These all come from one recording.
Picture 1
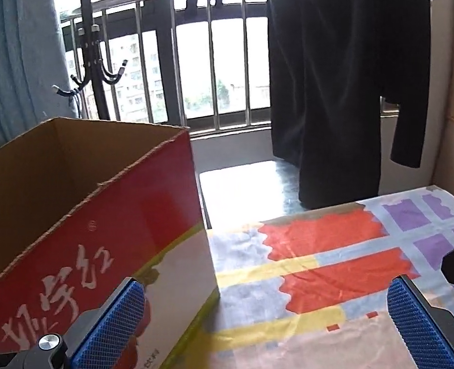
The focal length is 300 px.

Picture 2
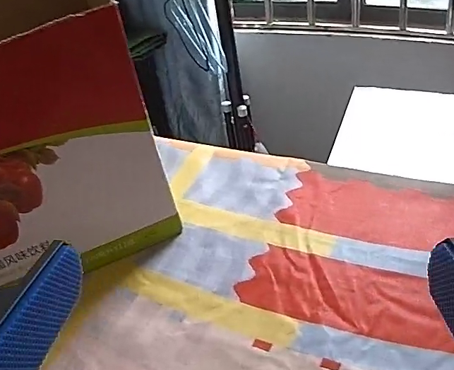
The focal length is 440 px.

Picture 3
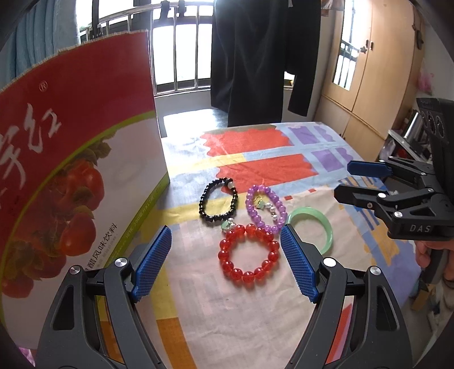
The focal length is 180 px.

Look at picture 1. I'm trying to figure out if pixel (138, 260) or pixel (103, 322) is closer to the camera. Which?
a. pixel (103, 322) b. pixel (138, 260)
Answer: a
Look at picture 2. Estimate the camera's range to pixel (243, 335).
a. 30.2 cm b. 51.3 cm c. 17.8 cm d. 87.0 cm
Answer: a
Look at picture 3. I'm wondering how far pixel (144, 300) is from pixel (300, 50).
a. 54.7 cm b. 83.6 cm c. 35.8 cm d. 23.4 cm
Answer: b
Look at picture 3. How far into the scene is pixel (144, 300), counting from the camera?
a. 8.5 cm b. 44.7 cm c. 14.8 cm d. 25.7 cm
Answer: c
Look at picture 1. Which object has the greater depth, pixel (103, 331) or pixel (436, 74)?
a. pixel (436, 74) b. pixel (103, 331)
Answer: a
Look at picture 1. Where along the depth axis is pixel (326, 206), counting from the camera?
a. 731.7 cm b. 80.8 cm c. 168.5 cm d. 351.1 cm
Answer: b
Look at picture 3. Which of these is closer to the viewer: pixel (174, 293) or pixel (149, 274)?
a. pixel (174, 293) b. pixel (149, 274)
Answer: b
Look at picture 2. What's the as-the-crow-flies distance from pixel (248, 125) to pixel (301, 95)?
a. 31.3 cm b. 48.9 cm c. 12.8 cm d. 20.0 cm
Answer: a
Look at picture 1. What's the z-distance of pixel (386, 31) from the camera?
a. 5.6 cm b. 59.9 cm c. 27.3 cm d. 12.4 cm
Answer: b
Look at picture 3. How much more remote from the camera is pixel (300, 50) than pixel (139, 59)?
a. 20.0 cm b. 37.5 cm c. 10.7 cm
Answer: b
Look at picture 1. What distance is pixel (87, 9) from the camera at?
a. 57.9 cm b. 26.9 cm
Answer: a
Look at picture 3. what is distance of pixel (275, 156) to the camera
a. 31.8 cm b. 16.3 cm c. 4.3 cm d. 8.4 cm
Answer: a
